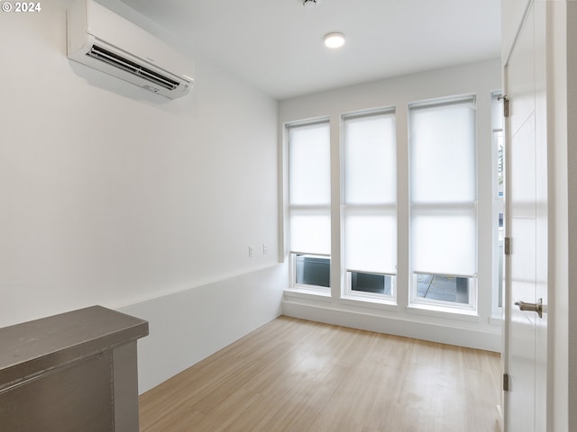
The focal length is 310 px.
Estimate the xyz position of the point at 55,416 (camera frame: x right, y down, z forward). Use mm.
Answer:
(-721, 620, 949)

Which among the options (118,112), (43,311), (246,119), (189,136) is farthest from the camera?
(246,119)

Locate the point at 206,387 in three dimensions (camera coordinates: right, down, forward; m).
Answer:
(-0.66, 1.38, 2.46)

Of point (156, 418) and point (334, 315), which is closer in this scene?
point (156, 418)

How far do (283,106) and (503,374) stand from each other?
365cm

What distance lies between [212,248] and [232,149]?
1105 mm

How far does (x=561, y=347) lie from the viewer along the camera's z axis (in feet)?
3.00

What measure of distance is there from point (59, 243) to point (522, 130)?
2.63 m

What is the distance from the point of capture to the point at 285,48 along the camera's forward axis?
2.86m

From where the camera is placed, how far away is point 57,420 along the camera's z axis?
954 mm

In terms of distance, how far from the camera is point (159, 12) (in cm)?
234

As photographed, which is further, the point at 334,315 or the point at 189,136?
the point at 334,315

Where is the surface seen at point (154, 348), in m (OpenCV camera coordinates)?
(-1.07, 1.06, 2.45)

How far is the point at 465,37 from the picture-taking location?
2.70 metres

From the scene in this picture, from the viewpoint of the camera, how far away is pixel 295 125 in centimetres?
423

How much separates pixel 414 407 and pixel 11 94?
3239 mm

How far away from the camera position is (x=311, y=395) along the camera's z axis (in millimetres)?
2357

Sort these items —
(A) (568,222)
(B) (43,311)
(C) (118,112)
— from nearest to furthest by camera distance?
1. (A) (568,222)
2. (B) (43,311)
3. (C) (118,112)

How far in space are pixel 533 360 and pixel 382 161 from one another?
2.70 meters

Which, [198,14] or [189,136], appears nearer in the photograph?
[198,14]

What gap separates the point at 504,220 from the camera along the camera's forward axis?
182cm

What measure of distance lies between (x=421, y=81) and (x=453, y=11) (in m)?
1.06

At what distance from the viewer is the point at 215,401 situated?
7.50ft
